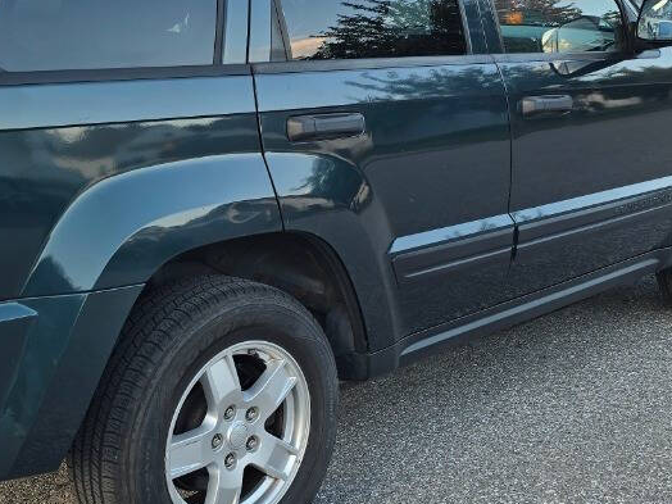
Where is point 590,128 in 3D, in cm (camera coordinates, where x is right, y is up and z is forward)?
(91, 44, 419)

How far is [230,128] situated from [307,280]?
59 cm

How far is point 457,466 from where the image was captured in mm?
3703

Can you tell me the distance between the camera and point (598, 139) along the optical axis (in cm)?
424

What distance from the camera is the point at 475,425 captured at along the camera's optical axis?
159 inches

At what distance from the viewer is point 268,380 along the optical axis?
3073 millimetres

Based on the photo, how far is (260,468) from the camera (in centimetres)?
311

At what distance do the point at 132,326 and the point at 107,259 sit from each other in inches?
9.5

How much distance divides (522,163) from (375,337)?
88 centimetres

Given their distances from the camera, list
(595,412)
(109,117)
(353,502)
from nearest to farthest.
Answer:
(109,117) → (353,502) → (595,412)

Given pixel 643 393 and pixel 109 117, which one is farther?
pixel 643 393

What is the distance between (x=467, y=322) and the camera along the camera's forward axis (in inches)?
151

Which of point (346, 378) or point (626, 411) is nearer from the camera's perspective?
point (346, 378)

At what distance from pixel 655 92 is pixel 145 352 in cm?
259

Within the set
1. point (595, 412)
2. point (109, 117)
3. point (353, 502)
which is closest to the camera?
point (109, 117)

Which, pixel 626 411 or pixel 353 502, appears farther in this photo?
pixel 626 411

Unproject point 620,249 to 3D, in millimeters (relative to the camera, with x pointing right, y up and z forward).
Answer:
(1094, 8, 4478)

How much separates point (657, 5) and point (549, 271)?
1136mm

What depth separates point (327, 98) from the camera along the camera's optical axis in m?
3.18

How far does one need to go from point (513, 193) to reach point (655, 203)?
0.98 metres

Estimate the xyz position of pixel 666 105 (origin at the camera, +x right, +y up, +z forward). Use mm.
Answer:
(1292, 570, 4572)

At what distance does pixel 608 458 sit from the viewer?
12.3ft

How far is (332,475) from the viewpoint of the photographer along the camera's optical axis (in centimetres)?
366
